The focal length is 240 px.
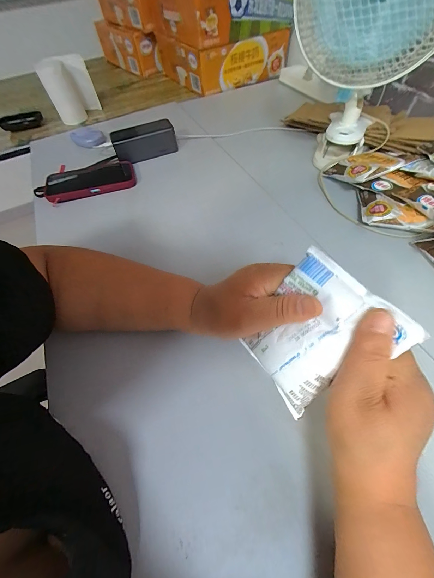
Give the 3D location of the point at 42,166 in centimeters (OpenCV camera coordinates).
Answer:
(-49.9, -35.0, 68.9)

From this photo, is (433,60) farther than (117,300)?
Yes

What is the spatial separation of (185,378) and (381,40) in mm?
496

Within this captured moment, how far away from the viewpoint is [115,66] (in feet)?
3.345

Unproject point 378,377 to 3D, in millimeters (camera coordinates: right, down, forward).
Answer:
(104, 58, 156)

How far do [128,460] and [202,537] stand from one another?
9.0 centimetres

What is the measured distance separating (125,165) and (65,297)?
0.386 meters

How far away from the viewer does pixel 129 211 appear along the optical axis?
0.477 meters

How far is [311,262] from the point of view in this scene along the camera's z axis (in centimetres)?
19.3

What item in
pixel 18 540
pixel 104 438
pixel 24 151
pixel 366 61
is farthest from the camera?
pixel 24 151

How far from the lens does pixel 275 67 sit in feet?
2.584

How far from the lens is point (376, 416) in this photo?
5.95 inches

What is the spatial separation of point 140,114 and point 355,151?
646mm

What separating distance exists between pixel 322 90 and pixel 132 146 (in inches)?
22.01

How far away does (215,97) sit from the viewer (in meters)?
0.748

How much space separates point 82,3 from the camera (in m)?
1.180

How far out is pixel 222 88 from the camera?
2.559ft

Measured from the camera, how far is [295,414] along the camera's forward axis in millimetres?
220

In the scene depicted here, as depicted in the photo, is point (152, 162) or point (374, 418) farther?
point (152, 162)

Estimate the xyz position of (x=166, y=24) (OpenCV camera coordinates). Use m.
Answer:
(-0.153, -0.801, 0.731)

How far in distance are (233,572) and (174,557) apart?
0.047 meters

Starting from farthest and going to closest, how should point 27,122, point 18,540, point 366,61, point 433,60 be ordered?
point 27,122
point 433,60
point 366,61
point 18,540

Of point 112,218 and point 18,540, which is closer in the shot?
point 18,540
